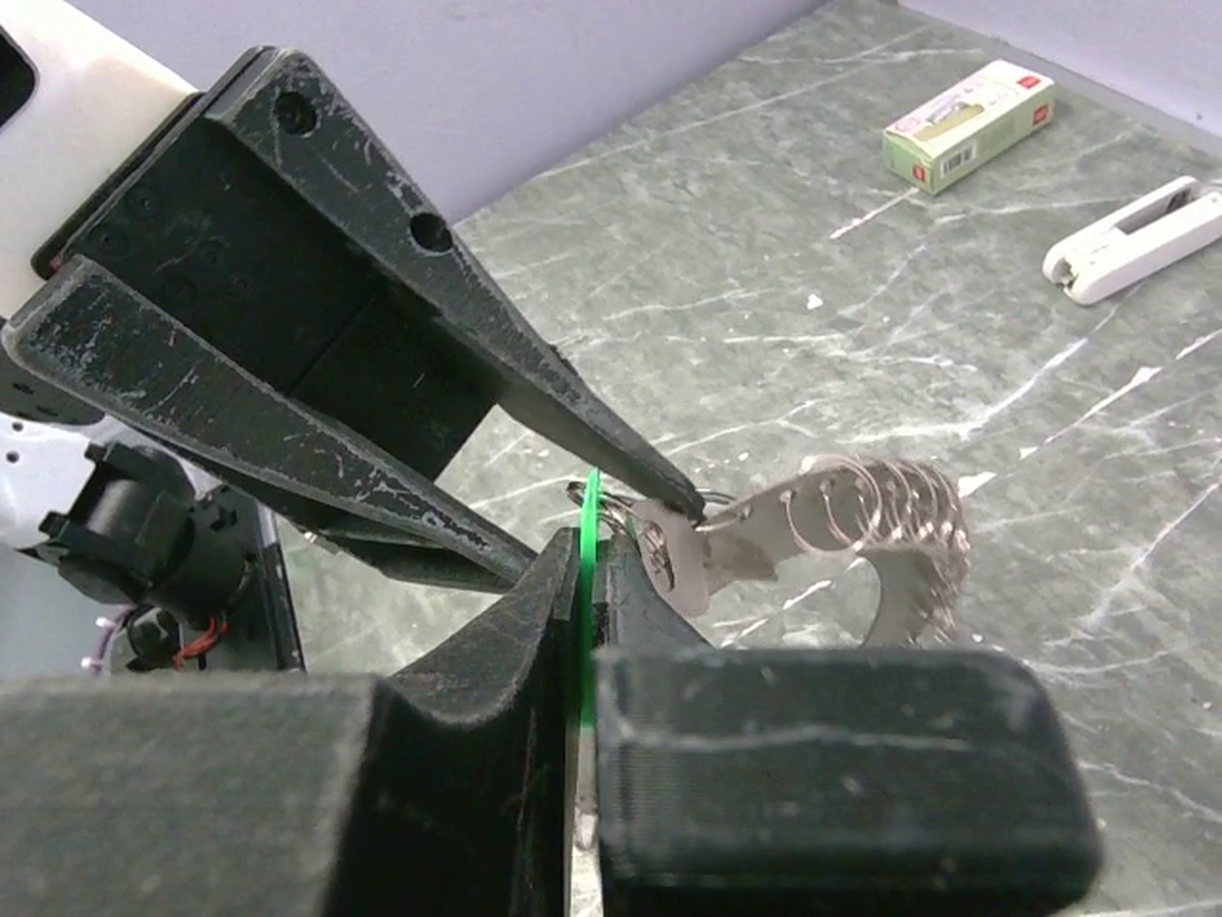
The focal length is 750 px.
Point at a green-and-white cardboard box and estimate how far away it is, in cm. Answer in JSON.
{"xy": [1003, 104], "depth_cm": 54.0}
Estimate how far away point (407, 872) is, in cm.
3.3
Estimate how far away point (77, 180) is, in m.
0.143
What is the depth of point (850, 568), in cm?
42.6
